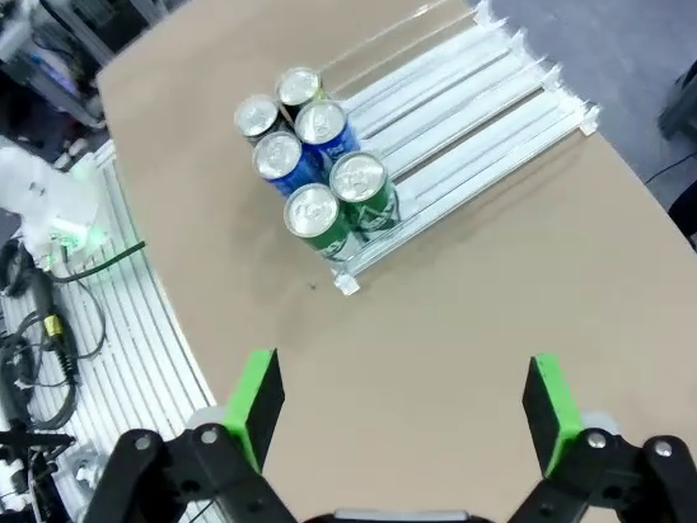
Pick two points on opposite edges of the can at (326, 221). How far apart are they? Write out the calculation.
Actual span ~ 4.5 cm
Edge pixels: (299, 236), (342, 213)
Span in pixels = sqrt((342 - 299)**2 + (236 - 213)**2) = 49 px
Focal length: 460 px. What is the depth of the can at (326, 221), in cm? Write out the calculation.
Depth = focal length * actual span / span in pixels = 460 * 4.5 / 49 = 42.2 cm
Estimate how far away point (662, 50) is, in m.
1.534
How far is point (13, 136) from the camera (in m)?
1.839
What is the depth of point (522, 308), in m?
0.502
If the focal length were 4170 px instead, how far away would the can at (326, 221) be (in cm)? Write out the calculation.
Depth = focal length * actual span / span in pixels = 4170 * 4.5 / 49 = 383.0 cm
